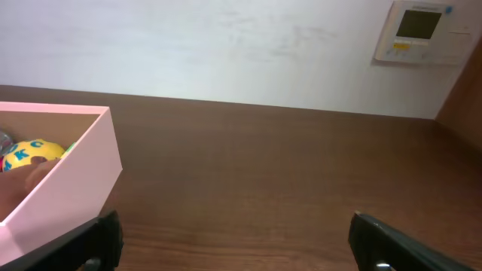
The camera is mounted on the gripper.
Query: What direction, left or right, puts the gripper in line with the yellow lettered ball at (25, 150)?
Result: That's left.
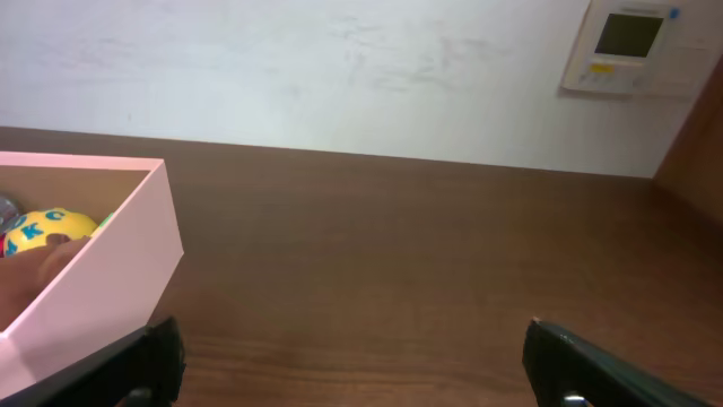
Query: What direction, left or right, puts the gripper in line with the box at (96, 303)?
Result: That's left.
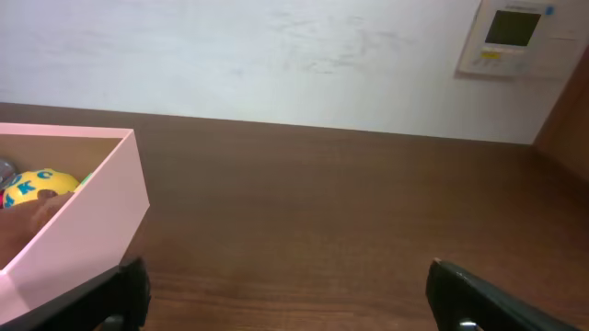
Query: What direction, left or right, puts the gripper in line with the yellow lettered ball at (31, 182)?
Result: That's left.
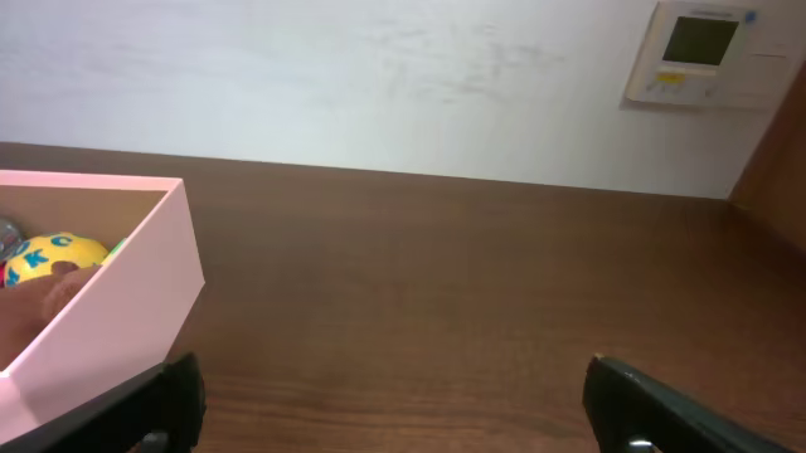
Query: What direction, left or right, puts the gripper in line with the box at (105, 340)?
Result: That's left.
